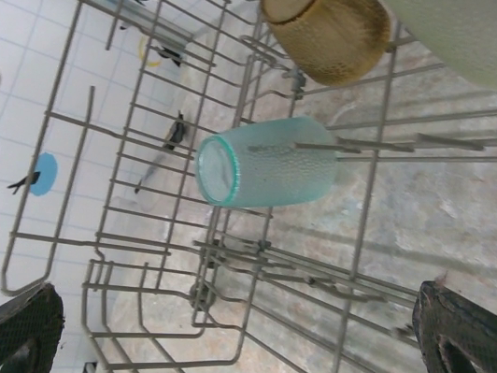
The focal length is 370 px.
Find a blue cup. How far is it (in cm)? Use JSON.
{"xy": [267, 173], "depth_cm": 26.8}
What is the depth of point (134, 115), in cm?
79.9
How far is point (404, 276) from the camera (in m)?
0.27
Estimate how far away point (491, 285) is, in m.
0.22
